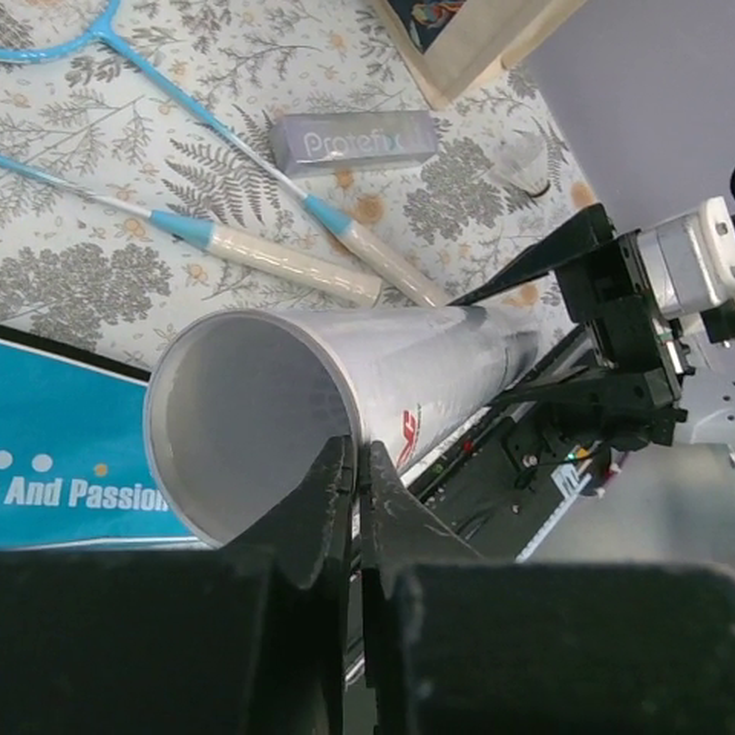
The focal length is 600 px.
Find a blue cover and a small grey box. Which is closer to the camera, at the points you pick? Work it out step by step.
Blue cover: at (8, 444), depth: about 39.4 cm
Small grey box: at (310, 144), depth: about 52.1 cm
Depths: 39.4 < 52.1
Closer: blue cover
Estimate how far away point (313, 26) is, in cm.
58.7
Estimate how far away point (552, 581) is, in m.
0.033
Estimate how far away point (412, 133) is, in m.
0.583
